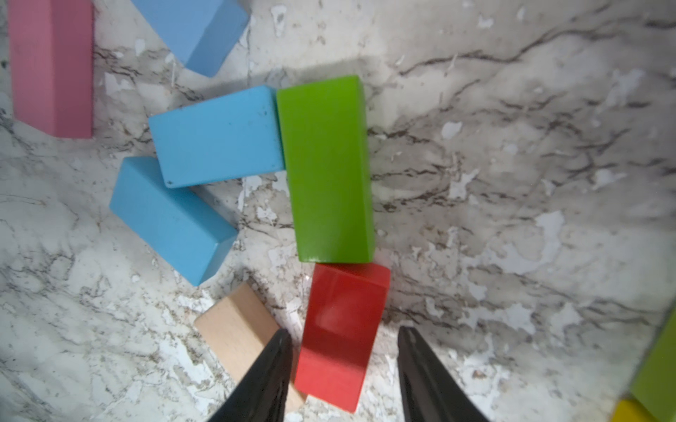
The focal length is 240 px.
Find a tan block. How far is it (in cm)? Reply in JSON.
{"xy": [235, 326], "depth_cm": 10.9}
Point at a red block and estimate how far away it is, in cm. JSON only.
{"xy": [344, 303], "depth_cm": 9.0}
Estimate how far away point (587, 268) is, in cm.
8.3
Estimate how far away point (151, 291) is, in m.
0.140
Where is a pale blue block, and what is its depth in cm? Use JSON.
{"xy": [198, 29], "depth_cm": 8.4}
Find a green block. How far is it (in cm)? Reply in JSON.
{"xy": [326, 167], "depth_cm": 8.3}
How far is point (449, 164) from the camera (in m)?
0.087
